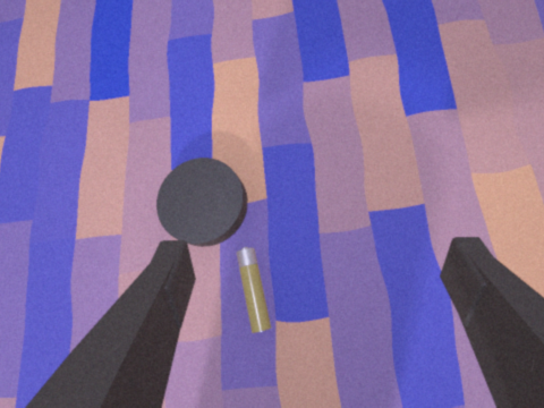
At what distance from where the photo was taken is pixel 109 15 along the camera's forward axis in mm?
261

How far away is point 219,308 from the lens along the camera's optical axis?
190 millimetres

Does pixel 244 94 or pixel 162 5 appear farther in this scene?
pixel 162 5

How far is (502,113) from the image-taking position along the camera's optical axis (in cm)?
19.3

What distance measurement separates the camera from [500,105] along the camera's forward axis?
0.195m

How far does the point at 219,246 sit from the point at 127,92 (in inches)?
5.12

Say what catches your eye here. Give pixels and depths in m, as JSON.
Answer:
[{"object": "battery", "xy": [253, 290], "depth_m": 0.180}, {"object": "cap", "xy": [202, 202], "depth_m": 0.194}]

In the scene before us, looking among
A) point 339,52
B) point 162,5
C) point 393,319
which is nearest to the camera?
point 393,319

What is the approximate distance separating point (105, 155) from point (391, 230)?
0.616 ft

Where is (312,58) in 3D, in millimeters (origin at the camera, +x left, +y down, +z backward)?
(-27, -97, -223)

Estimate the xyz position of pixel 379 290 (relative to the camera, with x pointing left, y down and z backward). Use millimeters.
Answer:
(-58, 47, -179)

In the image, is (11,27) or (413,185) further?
(11,27)

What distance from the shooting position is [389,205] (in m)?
0.190

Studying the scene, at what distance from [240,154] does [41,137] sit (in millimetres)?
143

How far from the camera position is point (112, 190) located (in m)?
0.221

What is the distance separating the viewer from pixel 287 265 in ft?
0.625

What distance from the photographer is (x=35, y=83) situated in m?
0.254

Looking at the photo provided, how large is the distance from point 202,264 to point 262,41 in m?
0.155
